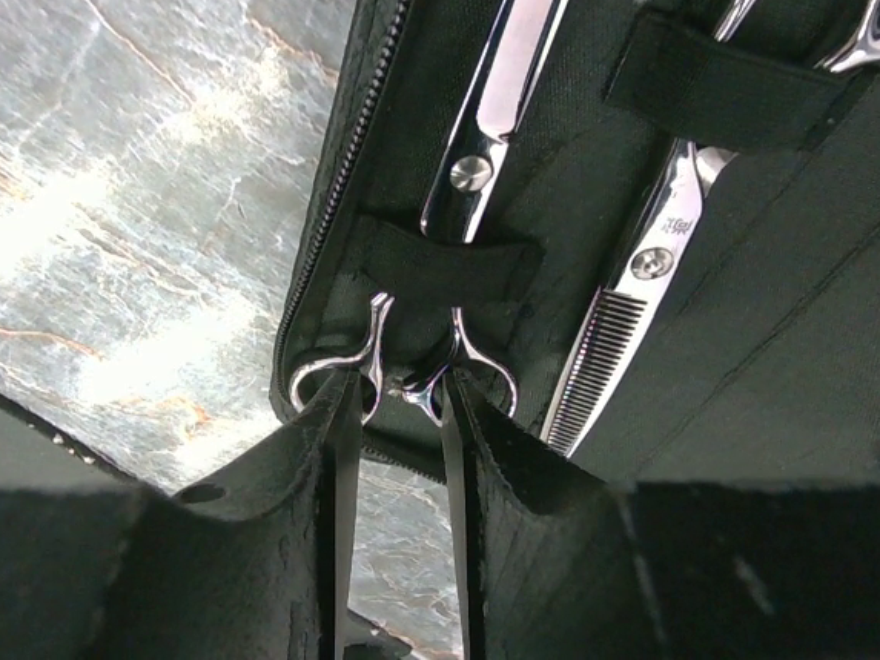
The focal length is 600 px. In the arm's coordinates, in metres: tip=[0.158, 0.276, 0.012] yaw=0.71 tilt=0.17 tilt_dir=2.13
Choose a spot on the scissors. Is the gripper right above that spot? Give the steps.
Scissors: at (625, 300)
Going straight down, the gripper lands at: (402, 376)
Error right in the picture ~ 0.047 m
Error up in the picture ~ 0.030 m
Picture right, in the arm's axes = (cos(yaw), sin(yaw)) = (cos(0.71), sin(0.71)) = (0.758, 0.652)
Picture up, in the arm's axes = (-sin(yaw), cos(yaw)) = (-0.652, 0.758)
Move = error right * picture right + error up * picture up = 0.047 * (0.758, 0.652) + 0.030 * (-0.652, 0.758) = (0.016, 0.053) m
Target = tip + move = (0.158, 0.276) + (0.016, 0.053) = (0.174, 0.329) m
Length of the move = sqrt(0.016**2 + 0.053**2) = 0.055 m
Lined up (within 0.02 m)? 0.055 >= 0.02, so no
